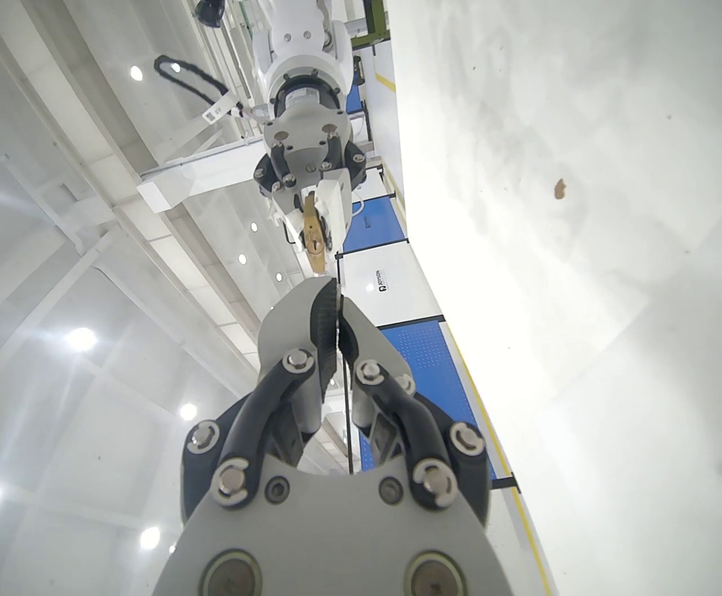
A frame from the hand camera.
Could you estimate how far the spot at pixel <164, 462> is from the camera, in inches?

120.6 in.

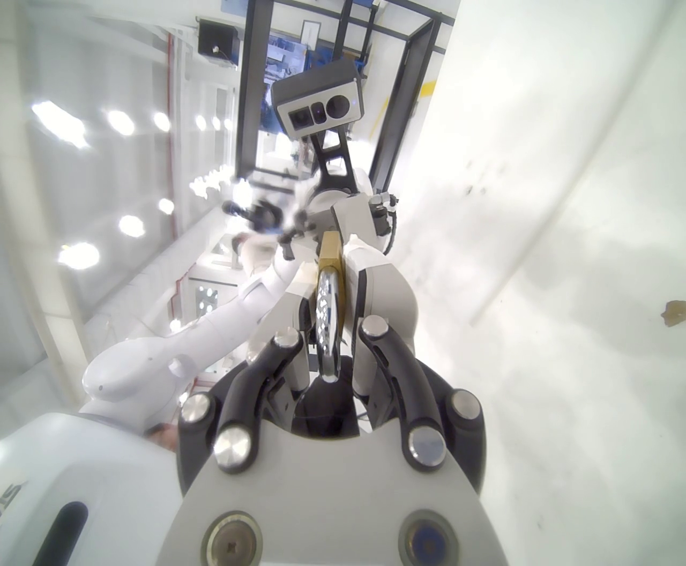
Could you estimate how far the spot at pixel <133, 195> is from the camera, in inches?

161.9 in.

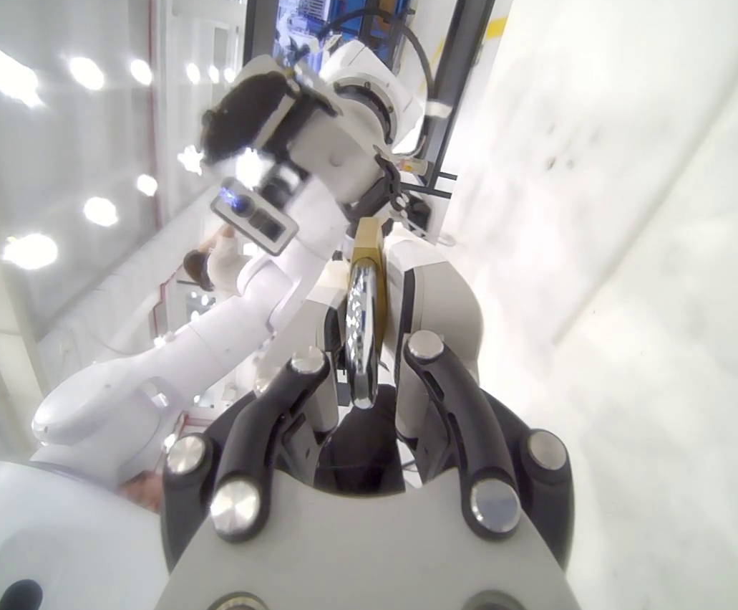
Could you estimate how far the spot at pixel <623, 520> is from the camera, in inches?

7.5 in.

